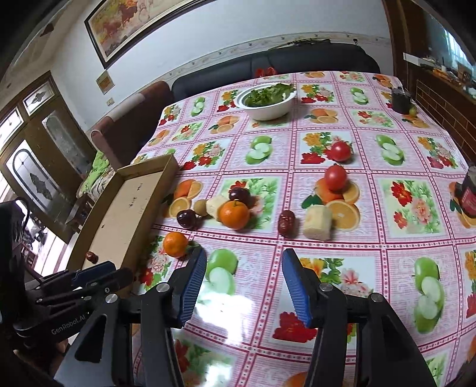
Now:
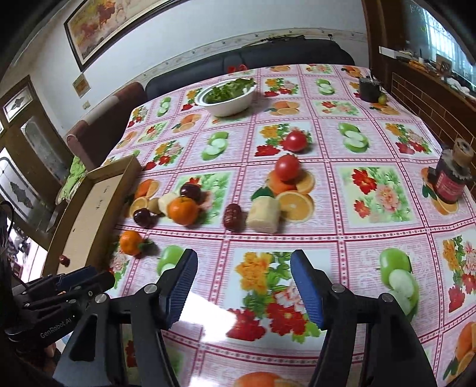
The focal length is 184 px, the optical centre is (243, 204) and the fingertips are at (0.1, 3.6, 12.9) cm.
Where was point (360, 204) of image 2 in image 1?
[398, 216]
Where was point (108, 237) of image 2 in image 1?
[145, 237]
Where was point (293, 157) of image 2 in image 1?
[341, 168]
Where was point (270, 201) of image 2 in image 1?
[324, 209]
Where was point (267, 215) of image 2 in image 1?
[322, 224]
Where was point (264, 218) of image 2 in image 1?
[320, 226]
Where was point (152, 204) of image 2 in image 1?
[198, 206]
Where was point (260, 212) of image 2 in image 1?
[316, 220]
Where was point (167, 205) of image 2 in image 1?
[218, 208]
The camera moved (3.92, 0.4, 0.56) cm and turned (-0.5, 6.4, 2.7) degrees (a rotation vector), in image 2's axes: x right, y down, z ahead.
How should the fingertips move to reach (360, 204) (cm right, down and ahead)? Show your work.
Same point in image 1: (398, 216)
Lens distortion: too large to triangulate
Depth ≈ 18.4 cm
Right of the camera ≈ 13.8 cm
Down from the camera ≈ 0.0 cm
From the fingertips = (right, down, depth) − fingertips = (13.8, 0.0, 18.4) − (0.1, 3.6, 12.9) = (13.7, -3.6, 5.5) cm
Between the fingers? no
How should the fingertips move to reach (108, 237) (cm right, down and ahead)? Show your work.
Same point in image 1: (145, 237)
Lens distortion: too large to triangulate
Depth ≈ 23.8 cm
Right of the camera ≈ -22.0 cm
Down from the camera ≈ 5.3 cm
From the fingertips = (right, down, depth) − fingertips = (-22.0, 5.3, 23.8) − (0.1, 3.6, 12.9) = (-22.1, 1.7, 10.9) cm
Between the fingers? no
